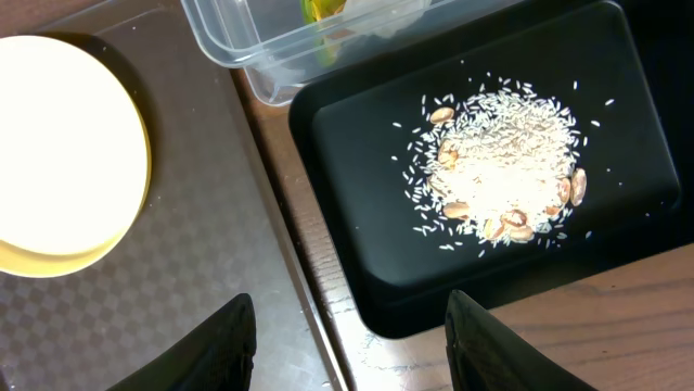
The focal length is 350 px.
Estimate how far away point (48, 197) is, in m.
0.291
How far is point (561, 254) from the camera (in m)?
0.271
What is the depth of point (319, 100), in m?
0.266
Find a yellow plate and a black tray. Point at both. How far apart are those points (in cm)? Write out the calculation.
Yellow plate: at (73, 135), depth ≈ 28.5 cm
Black tray: at (562, 43), depth ≈ 26.3 cm
Gap in the image plane ≈ 39.2 cm
Depth gap = 28.5 − 26.3 = 2.2 cm
Distance = √(gap in the image plane² + depth gap²) = √(39.2² + 2.2²) = 39.3 cm
